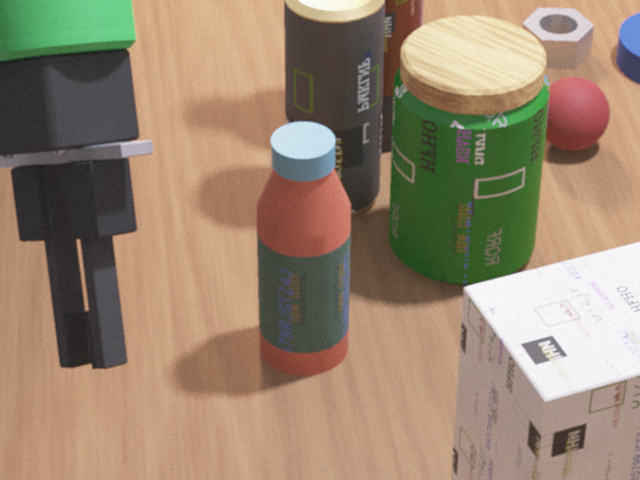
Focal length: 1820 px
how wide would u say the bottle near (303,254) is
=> 4.4 cm
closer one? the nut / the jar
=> the jar
